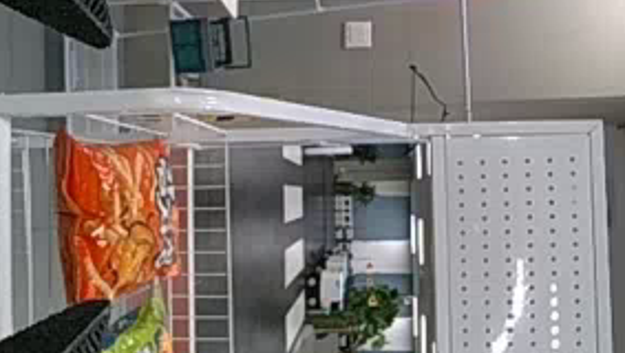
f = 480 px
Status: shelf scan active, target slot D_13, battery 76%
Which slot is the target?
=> D_13
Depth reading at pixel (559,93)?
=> 2.12m
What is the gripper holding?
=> nothing
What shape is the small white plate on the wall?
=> square
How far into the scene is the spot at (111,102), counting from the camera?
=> 0.33m
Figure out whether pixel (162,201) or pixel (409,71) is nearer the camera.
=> pixel (162,201)
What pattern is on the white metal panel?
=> rows of small holes
